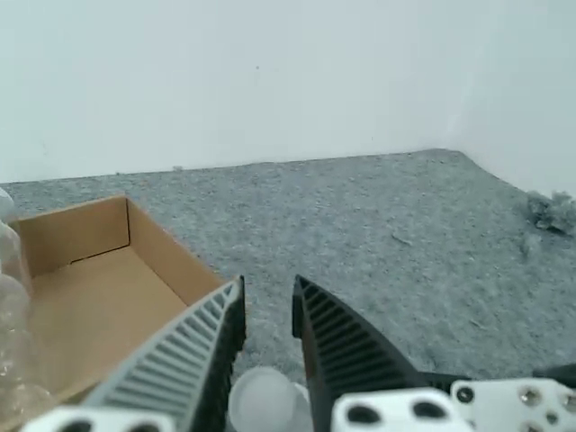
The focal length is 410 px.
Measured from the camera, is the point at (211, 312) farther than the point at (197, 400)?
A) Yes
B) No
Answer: A
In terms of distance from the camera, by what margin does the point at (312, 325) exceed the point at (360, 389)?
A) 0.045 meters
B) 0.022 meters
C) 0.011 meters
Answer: B
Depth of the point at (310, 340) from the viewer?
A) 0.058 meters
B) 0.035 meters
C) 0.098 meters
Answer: C
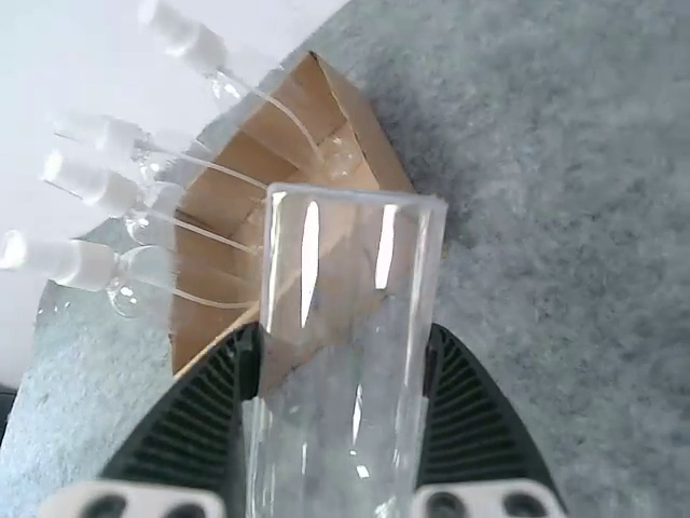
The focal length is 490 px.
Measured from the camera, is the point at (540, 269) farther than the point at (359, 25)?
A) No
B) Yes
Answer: A
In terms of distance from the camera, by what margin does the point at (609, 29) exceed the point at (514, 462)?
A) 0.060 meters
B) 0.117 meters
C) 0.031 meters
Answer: B
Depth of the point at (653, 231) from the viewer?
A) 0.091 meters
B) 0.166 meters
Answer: B
